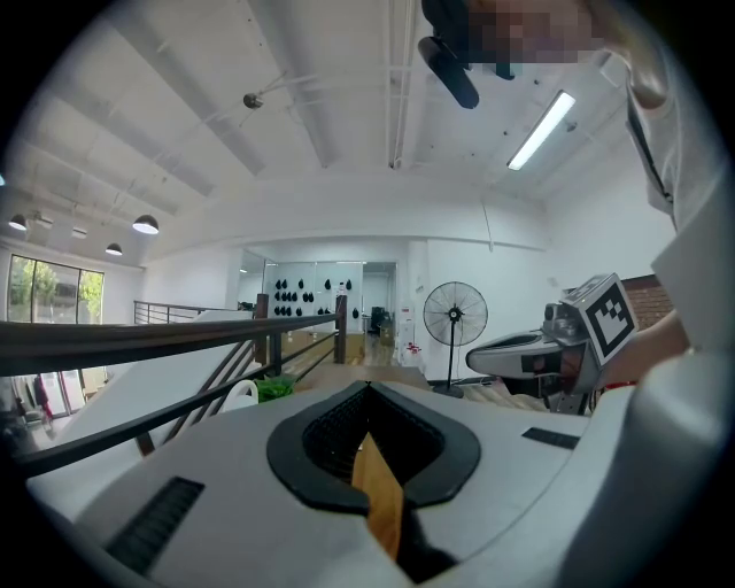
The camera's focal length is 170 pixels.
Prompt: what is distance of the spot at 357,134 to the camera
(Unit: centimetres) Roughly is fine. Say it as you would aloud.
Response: two hundred eight centimetres

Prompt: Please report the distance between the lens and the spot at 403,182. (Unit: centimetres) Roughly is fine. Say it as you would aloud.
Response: two hundred fifty-four centimetres

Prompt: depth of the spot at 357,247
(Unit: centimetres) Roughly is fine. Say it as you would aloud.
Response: four hundred twenty-seven centimetres

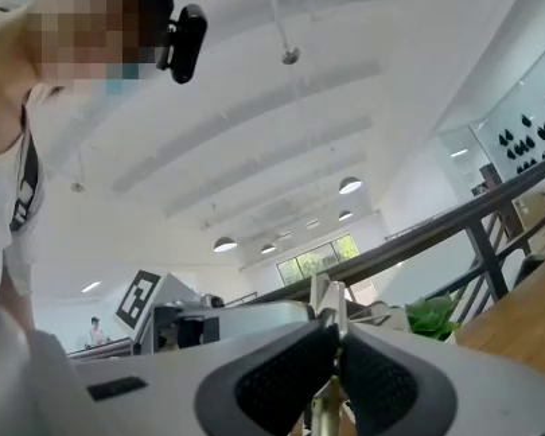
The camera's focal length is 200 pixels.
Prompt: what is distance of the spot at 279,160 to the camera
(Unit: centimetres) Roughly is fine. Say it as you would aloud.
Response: four hundred sixty-four centimetres

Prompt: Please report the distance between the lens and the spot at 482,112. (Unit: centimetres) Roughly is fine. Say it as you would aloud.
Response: two hundred thirty-three centimetres

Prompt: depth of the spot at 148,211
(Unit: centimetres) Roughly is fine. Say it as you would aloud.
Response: four hundred eighty-five centimetres

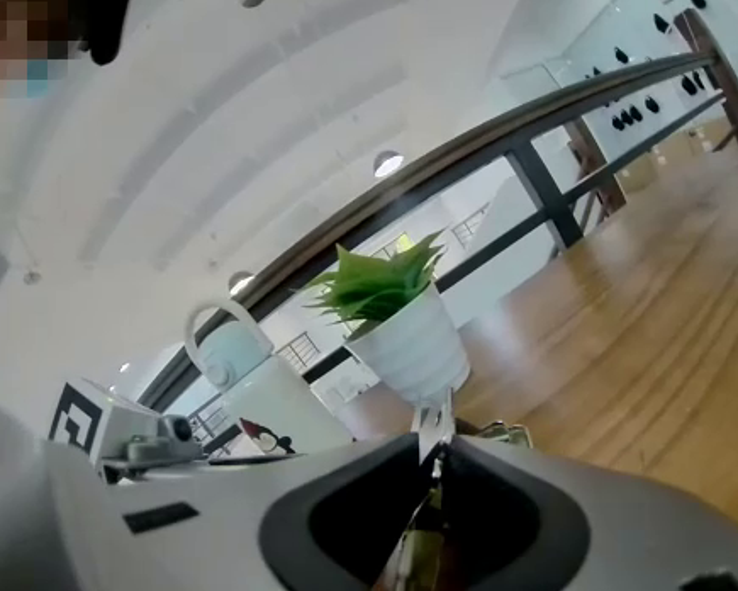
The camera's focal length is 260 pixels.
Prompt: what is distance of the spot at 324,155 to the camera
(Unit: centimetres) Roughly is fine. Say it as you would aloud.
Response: four hundred fifty-one centimetres

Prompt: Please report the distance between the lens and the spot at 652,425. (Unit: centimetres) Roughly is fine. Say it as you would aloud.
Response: seven centimetres

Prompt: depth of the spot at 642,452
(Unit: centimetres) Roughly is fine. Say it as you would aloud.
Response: six centimetres

